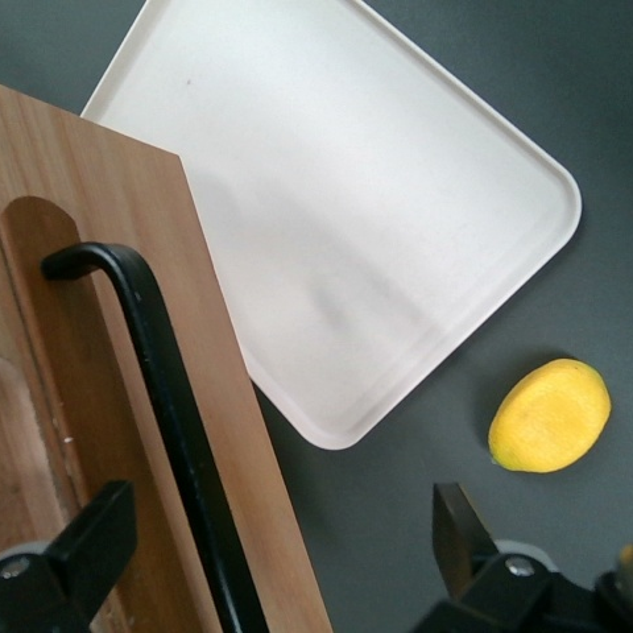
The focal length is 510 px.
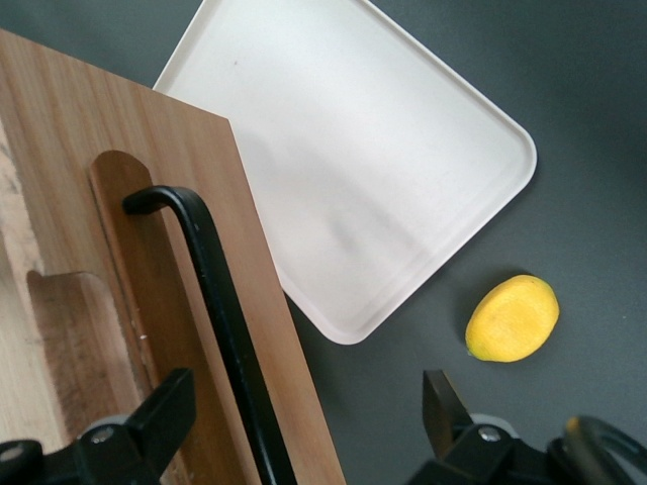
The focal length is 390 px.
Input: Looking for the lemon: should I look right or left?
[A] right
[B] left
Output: A
